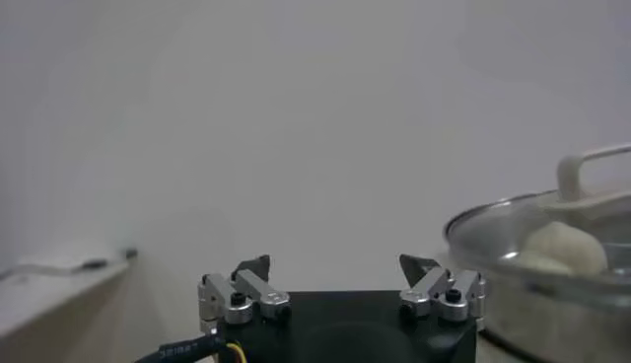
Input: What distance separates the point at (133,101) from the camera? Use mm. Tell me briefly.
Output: Relative to the camera, the point at (133,101) sits at a depth of 580 mm.
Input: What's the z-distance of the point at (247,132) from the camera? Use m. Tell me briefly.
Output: From the viewpoint of this photo, the point at (247,132) is 0.583 m away.
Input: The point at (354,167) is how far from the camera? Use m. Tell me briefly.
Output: The distance from the camera to the point at (354,167) is 0.585 m.
